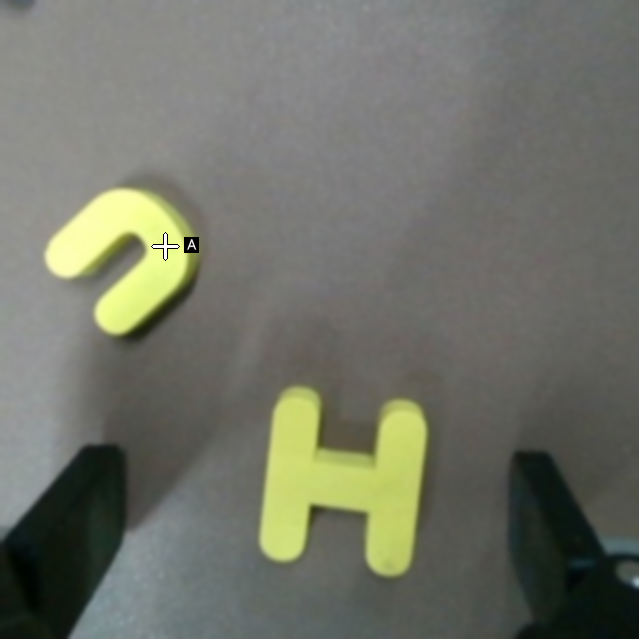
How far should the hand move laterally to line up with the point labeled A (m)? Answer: About 0.027 m left, I think.
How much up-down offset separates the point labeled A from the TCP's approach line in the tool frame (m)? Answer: Move 0.057 m up.
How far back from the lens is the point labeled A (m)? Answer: Approximately 0.142 m.
